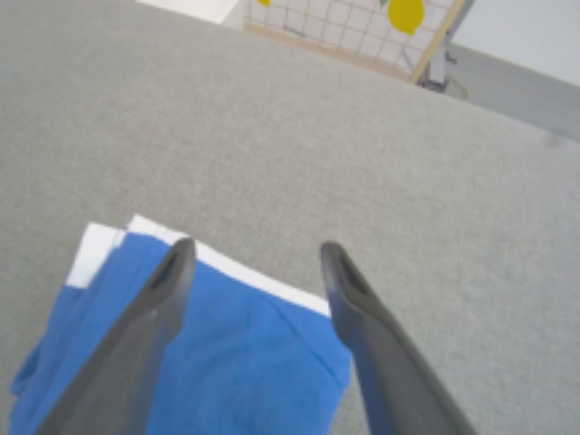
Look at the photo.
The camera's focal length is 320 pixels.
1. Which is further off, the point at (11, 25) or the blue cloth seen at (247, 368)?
The point at (11, 25).
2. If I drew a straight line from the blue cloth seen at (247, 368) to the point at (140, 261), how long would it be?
76 mm.
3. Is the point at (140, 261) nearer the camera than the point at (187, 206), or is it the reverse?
The point at (140, 261).
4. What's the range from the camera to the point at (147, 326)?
68 mm.
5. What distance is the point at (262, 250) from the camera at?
221 mm.
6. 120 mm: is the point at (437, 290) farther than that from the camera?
Yep.
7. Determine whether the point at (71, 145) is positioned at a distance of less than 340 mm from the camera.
Yep.
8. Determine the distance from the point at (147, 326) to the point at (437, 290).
212 mm.
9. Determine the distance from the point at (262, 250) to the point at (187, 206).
63 mm.
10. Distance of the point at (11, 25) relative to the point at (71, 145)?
194 mm.
